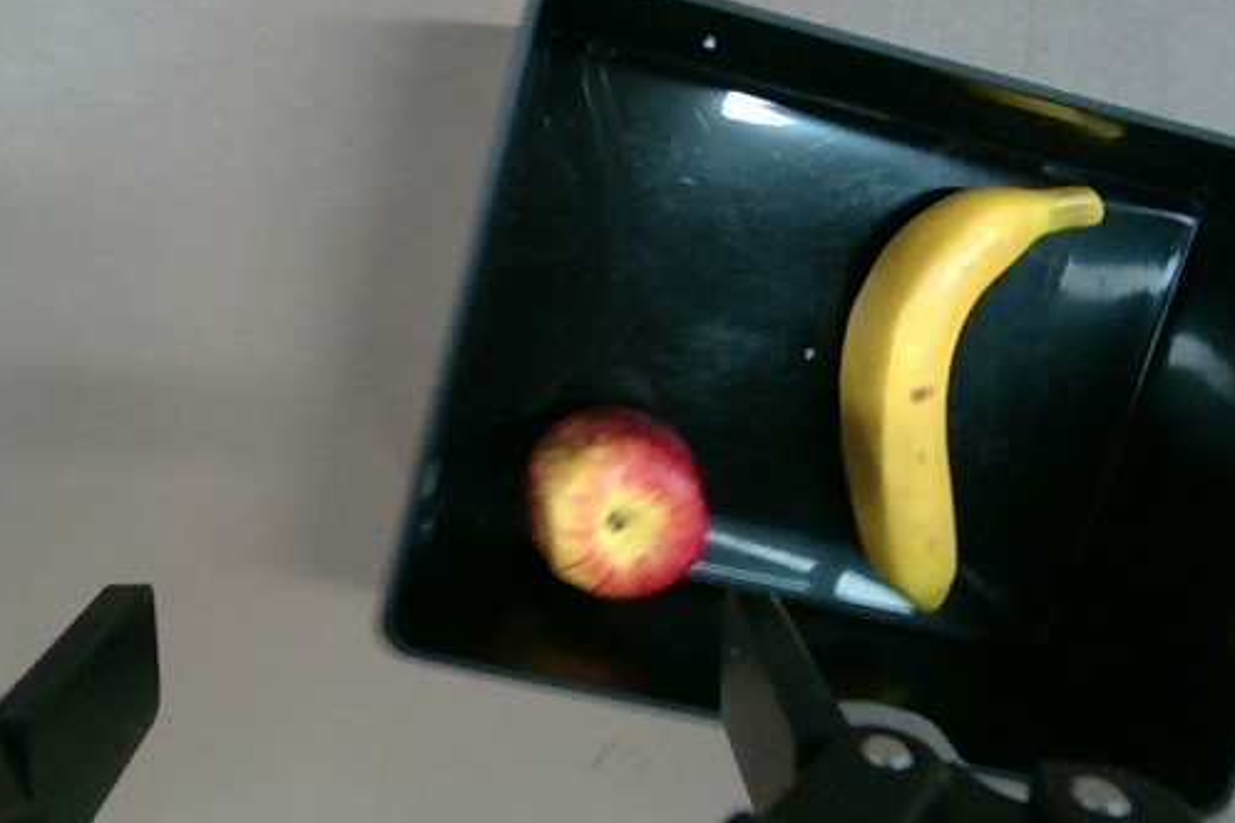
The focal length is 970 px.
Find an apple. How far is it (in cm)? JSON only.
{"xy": [617, 503], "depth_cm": 36.1}
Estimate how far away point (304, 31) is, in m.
0.397
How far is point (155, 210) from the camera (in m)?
0.406
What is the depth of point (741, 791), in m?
0.454
